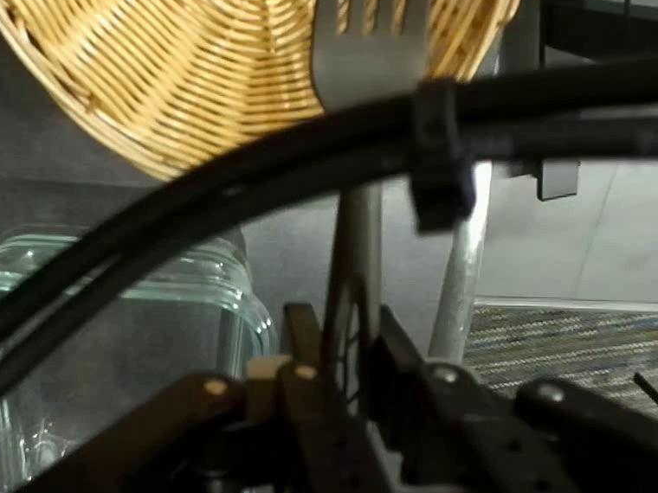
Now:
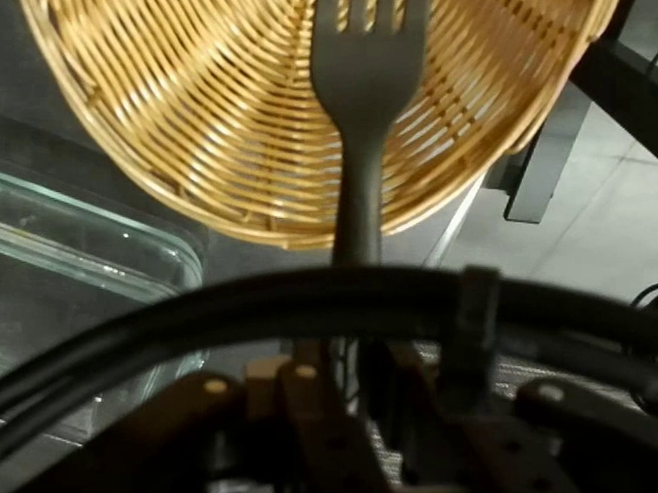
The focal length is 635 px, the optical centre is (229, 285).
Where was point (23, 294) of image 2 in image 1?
[81, 355]
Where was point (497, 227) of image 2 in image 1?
[536, 212]
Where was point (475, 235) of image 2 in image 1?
[516, 227]
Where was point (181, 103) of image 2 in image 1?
[175, 97]
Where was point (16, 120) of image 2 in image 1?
[31, 179]
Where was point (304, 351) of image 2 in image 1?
on the gripper
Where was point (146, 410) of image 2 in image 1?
on the gripper
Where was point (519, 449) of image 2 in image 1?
on the gripper
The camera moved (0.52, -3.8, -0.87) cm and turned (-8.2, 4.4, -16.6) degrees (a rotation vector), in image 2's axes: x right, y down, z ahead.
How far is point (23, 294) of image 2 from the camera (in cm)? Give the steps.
Match in image 1: (81, 355)
Lens distortion: small
With the camera's turn undone = (81, 355) rotated by (8.2, -4.4, 16.6) degrees = (28, 212)
Shift in y = 212 - 294 = -82 px
Pixels from centre = 212 - 285 = -73 px
Depth = (focal length × move down - pixels from centre × move ahead) / shift = (635 × (-3.8) - (-73) × (-0.87)) / (-82) = (-2413 - 63.51) / (-82) = -2476.51 / (-82) = 30.2 cm
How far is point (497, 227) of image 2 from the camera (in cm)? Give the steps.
Match in image 1: (536, 212)
Lens distortion: small
With the camera's turn undone = (536, 212) rotated by (8.2, -4.4, 16.6) degrees = (504, 207)
Shift in y = 207 - 227 = -20 px
Pixels from centre = 207 - 285 = -78 px
Depth = (focal length × move down - pixels from centre × move ahead) / shift = (635 × (-3.8) - (-78) × (-0.87)) / (-20) = (-2413 - 67.86) / (-20) = -2480.86 / (-20) = 124.0 cm
